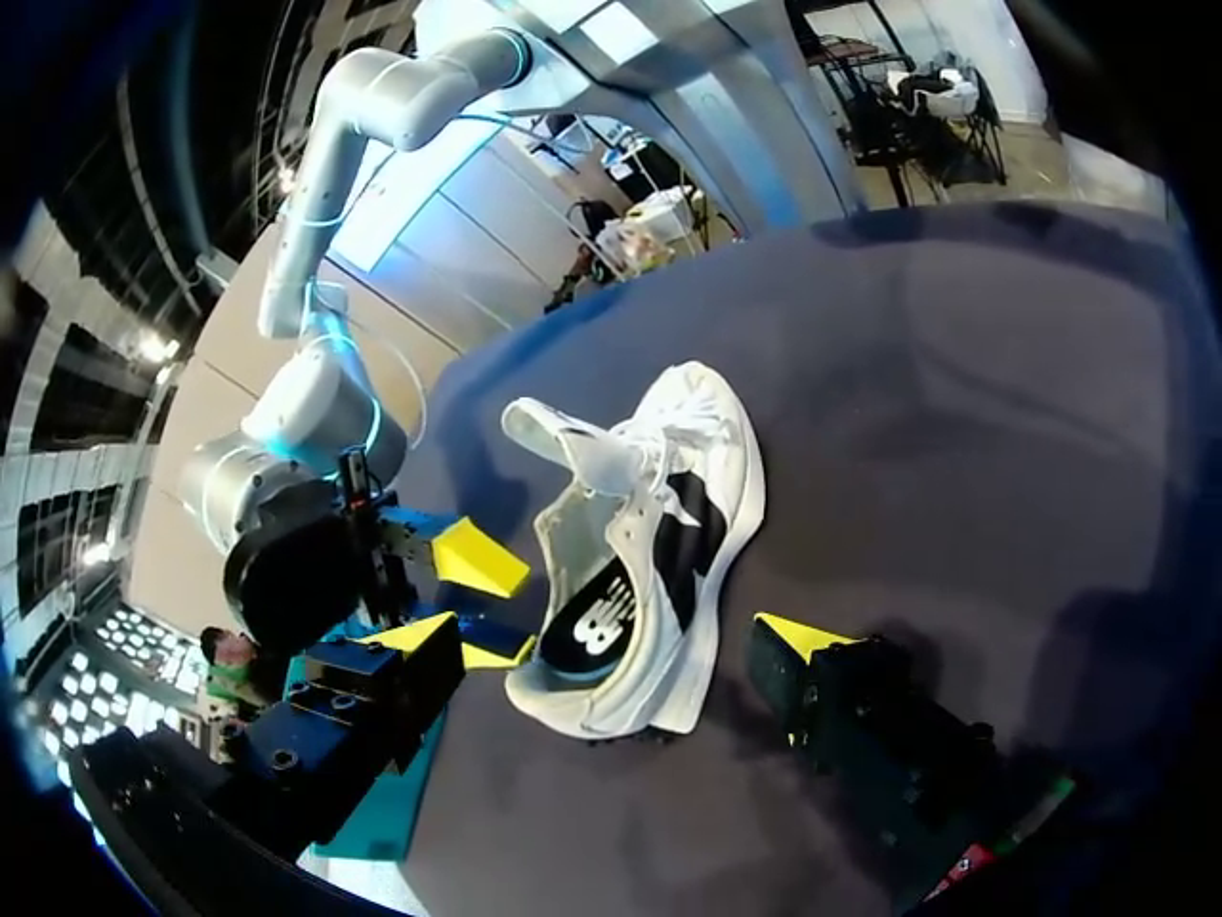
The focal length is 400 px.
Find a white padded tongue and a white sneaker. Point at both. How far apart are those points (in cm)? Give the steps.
White padded tongue: at (600, 459), depth ~ 19.4 cm
White sneaker: at (652, 524), depth ~ 21.9 cm
Offset across the image ~ 4.5 cm
Depth offset = 21.9 - 19.4 = 2.5 cm
Total distance = sqrt(offset across the image**2 + depth offset**2) = sqrt(4.5**2 + 2.5**2) = 5.1 cm
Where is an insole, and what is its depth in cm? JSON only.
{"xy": [583, 644], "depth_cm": 21.7}
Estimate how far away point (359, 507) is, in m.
0.176
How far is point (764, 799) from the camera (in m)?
0.171
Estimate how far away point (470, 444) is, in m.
0.664
